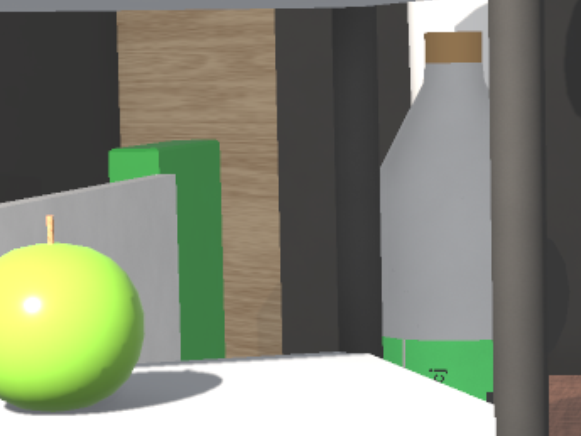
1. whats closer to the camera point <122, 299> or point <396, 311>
point <122, 299>
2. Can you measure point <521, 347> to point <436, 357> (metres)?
0.369
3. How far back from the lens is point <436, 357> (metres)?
1.128
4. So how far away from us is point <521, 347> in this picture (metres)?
0.760
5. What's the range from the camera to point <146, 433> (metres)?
0.755
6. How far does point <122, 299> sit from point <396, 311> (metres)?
0.366
